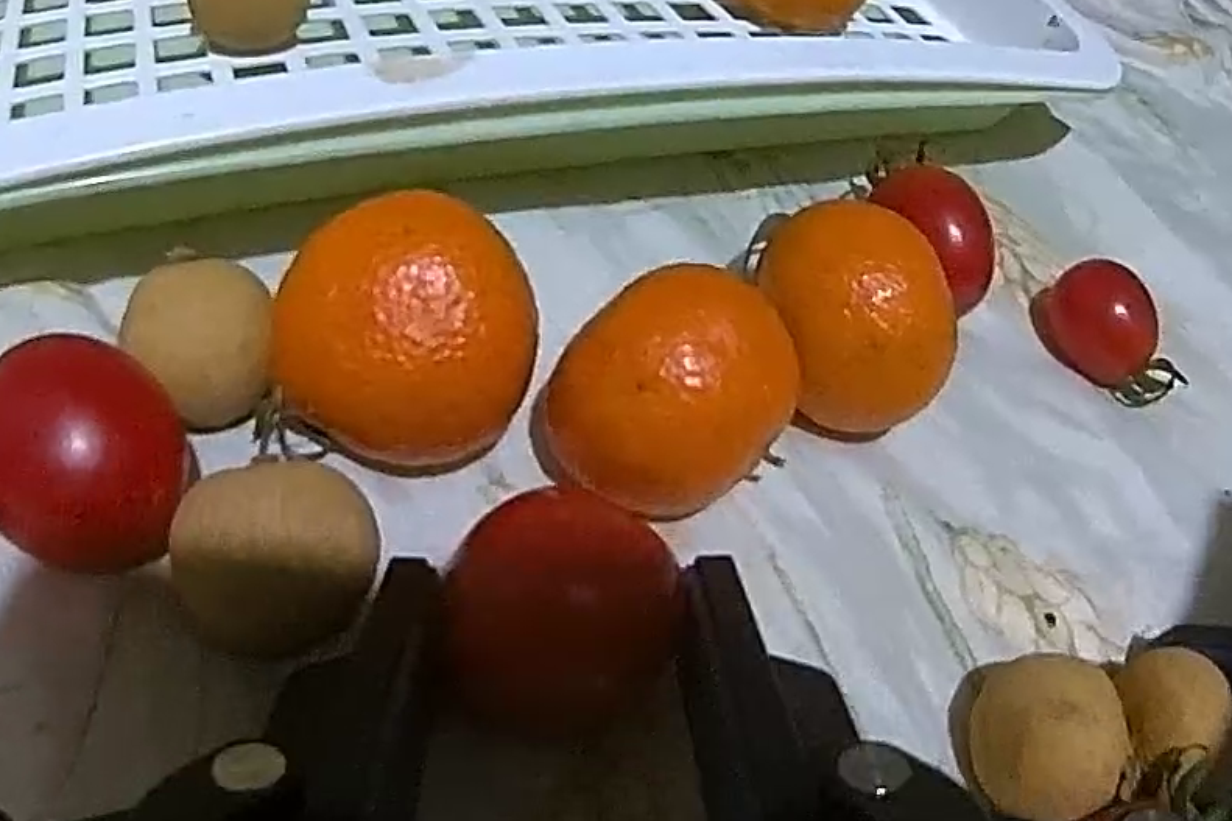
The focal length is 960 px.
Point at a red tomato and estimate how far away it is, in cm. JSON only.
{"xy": [564, 603], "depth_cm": 10.5}
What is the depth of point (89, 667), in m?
0.109
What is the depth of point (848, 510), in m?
0.150
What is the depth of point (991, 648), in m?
0.137
